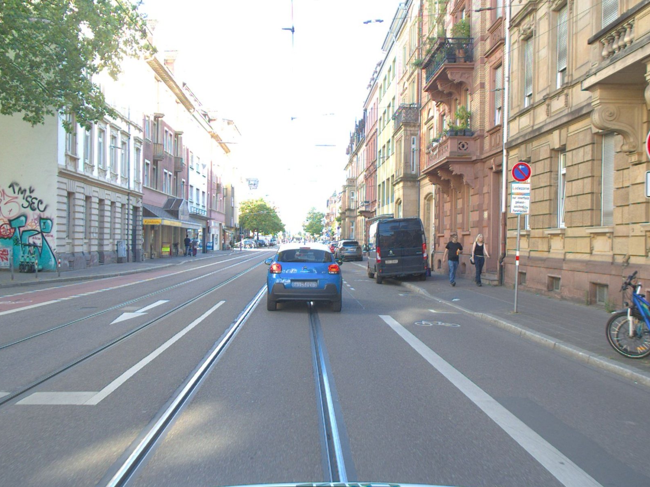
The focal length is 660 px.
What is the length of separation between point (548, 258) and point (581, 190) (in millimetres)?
2623

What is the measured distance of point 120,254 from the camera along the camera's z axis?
3903 centimetres

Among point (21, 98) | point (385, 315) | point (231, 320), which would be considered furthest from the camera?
point (21, 98)

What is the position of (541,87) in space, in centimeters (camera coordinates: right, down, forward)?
(642, -440, 1953)

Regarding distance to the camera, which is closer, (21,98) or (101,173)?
(21,98)

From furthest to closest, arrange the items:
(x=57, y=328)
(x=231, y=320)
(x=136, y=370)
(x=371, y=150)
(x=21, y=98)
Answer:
1. (x=371, y=150)
2. (x=21, y=98)
3. (x=231, y=320)
4. (x=57, y=328)
5. (x=136, y=370)

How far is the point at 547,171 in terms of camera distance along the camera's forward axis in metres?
18.8

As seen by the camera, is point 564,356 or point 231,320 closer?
point 564,356

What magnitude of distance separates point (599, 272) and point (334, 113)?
429 inches

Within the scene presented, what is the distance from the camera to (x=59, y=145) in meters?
28.9

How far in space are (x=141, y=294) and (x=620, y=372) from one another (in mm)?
13612

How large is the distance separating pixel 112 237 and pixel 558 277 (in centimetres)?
2782

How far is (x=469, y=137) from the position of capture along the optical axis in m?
26.0

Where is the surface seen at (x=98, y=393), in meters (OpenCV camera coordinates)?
(-2.30, 1.45, 6.64)

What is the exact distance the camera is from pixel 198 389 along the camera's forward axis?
7001 millimetres

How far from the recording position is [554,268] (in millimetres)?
18047

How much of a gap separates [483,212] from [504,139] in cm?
375

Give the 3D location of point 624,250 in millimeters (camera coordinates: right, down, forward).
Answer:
(6469, 135, 14311)

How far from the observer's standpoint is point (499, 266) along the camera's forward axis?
23094 millimetres

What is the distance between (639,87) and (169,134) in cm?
4500

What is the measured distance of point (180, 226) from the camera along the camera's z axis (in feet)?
165

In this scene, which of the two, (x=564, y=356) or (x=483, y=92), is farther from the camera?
(x=483, y=92)

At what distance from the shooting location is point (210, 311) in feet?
46.7
